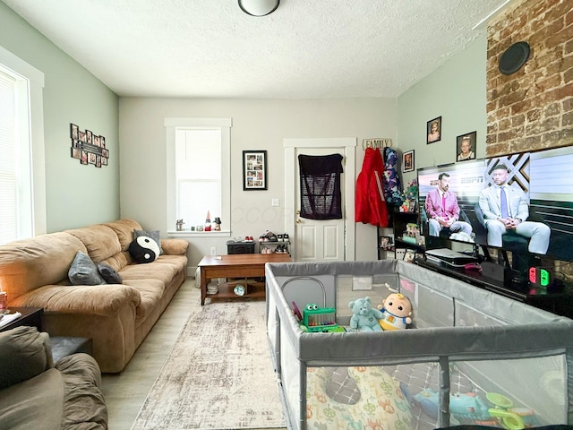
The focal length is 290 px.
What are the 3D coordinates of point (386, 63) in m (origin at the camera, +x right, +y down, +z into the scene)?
(1.08, -1.64, 3.13)

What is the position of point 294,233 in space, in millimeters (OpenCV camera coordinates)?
(113, 274, 4316)

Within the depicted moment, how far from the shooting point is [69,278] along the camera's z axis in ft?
7.17

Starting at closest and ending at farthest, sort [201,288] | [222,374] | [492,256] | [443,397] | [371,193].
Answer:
[443,397], [222,374], [492,256], [201,288], [371,193]

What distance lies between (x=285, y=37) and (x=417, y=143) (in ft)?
7.04

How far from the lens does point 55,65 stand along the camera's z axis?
2.75 m

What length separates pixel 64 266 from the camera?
7.27 ft

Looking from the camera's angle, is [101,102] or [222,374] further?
[101,102]

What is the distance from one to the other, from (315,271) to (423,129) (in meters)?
2.54

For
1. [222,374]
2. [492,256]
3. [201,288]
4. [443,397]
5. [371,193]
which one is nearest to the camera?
[443,397]

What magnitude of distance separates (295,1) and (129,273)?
283cm

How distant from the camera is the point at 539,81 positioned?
6.47 feet

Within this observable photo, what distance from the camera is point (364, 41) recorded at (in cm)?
267

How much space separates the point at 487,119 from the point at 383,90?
5.79 feet

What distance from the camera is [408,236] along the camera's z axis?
349 cm

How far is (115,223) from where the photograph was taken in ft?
11.7

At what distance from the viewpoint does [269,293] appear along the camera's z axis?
193 cm

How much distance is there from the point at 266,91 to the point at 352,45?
1.48 metres

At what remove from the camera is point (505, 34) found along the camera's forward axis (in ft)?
7.40

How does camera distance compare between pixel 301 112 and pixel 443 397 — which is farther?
pixel 301 112

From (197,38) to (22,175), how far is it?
1.91 meters

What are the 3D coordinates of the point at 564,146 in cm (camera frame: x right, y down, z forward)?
(152, -37, 158)

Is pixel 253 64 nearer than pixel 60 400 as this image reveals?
No
